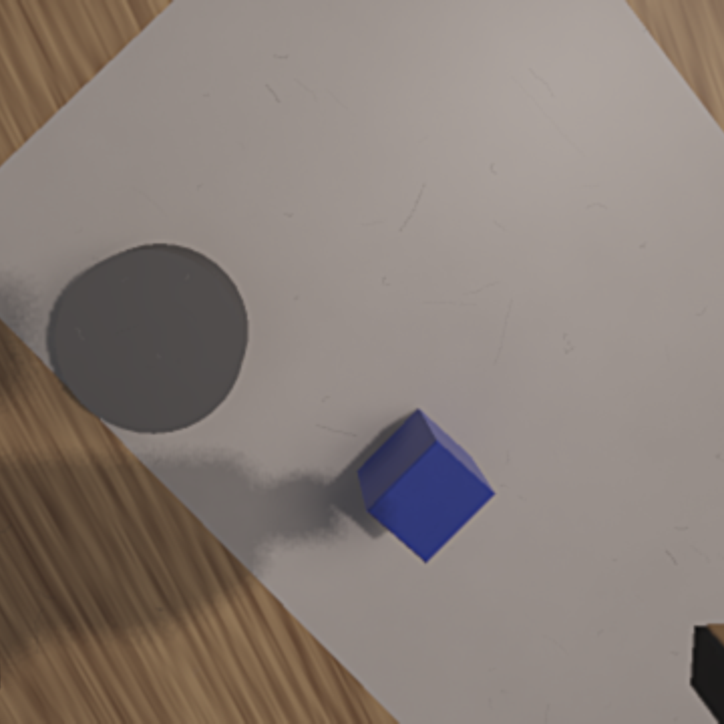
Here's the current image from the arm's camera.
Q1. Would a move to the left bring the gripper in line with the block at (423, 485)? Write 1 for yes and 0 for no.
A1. 0

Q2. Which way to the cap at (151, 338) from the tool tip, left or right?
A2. left

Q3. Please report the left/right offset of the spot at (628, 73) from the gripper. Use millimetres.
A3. right: 97 millimetres

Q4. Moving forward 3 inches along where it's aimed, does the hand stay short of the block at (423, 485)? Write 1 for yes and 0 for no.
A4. 1

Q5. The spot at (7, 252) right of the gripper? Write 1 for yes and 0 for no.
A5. 0

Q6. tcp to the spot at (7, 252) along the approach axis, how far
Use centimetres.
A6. 17.3 centimetres

